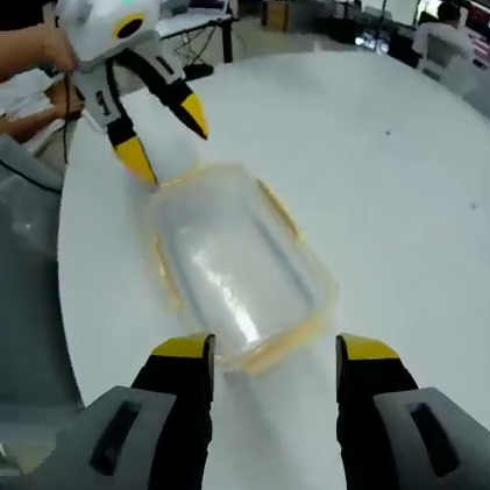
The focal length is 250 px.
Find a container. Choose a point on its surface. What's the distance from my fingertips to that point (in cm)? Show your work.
Where the fingertips would meet: pixel (291, 329), depth: about 12.8 cm
Container: pixel (241, 277), depth: about 24.5 cm
Ahead = object depth - fingertip depth = 24.5 - 12.8 = 11.7 cm
Right of the fingertips: about -4.1 cm
Down from the fingertips: about -0.6 cm
Total distance = sqrt(ahead^2 + right^2 + down^2) = sqrt(11.7^2 + (-4.1)^2 + (-0.6)^2) = 12.4 cm
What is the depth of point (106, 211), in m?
0.294
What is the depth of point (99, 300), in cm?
22.3
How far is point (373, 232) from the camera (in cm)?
27.7
